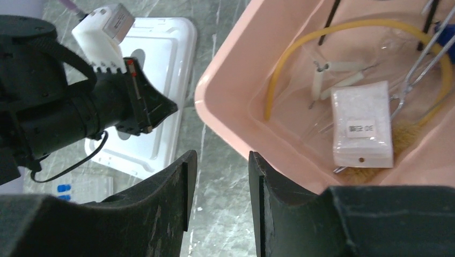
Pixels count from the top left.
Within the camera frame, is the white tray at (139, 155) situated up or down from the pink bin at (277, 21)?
Down.
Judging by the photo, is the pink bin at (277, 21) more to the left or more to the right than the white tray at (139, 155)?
Right.
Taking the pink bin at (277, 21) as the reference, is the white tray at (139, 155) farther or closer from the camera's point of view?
Farther.
